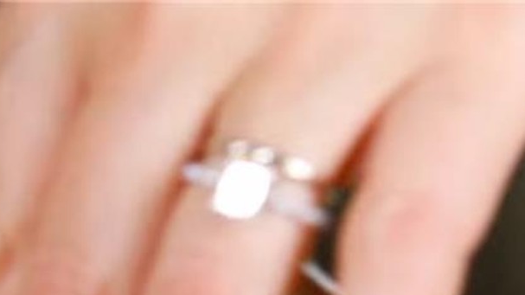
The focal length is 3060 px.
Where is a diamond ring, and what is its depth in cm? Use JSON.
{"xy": [258, 183], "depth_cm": 38.1}
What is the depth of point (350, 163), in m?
0.40
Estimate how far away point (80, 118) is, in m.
0.39
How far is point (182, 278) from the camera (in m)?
0.38
